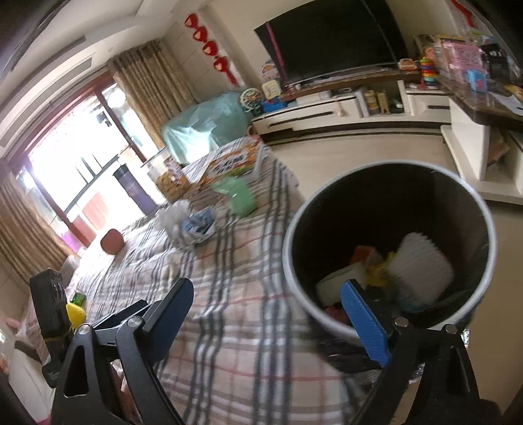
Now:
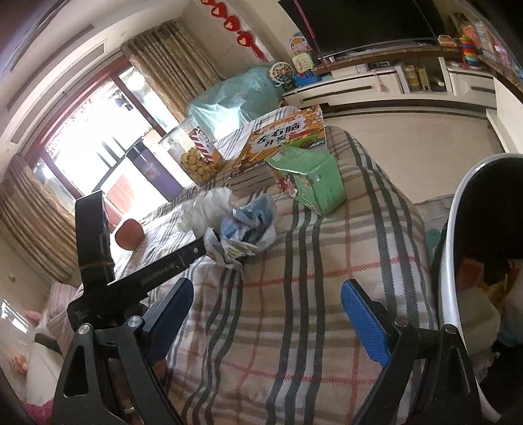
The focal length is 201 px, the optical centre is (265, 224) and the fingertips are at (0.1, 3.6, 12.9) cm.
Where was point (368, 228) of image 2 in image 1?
[260, 220]
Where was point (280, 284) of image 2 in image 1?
[212, 255]
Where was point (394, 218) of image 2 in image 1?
[276, 214]
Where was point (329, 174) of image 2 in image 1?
[242, 193]
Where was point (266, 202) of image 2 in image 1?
[211, 211]
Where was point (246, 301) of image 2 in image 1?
[194, 269]
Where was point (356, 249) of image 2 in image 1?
[252, 232]
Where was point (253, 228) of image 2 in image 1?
[201, 226]
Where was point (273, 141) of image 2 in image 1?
[223, 170]
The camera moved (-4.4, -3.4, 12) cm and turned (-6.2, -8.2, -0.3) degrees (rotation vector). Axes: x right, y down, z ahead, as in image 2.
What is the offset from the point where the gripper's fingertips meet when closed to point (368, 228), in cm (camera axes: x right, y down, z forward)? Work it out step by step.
Match in image 1: (260, 220)
Lens distortion: too large to triangulate
Estimated depth ≈ 13.3 cm
Right of the camera ≈ 7.5 cm
Down from the camera ≈ 0.3 cm
Offset = (right, down, depth) − fingertips = (7.5, 0.3, 13.3) − (0.1, 3.6, 12.9) = (7.4, -3.3, 0.4) cm
Between the fingers? no
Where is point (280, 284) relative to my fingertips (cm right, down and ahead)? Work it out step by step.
Match in image 1: (212, 255)
Lens distortion: small
Corrected for the turn = (212, 255) rotated by (6.2, 8.2, 0.3) degrees = (242, 232)
Shift in y = 232 − 284 = -52 px
Pixels from centre = 232 − 224 = 8 px
Depth = (focal length × move down − pixels from centre × move ahead) ÷ shift = (201 × (-3.4) − 8 × 12) ÷ (-52) = (-683.4 − 96) ÷ (-52) = -779.4 ÷ (-52) = 15.0 cm
Right of the camera = (x − centre x) × depth ÷ focal length = (280 − 265) × 15.0 ÷ 201 = 1.1 cm
Down from the camera = (y − centre y) × depth ÷ focal length = (284 − 224) × 15.0 ÷ 201 = 4.5 cm
Offset = (right, down, depth) − fingertips = (1.1, 4.5, 15.0) − (0.1, 3.6, 12.9) = (1.0, 0.9, 2.1) cm
Between the fingers? no
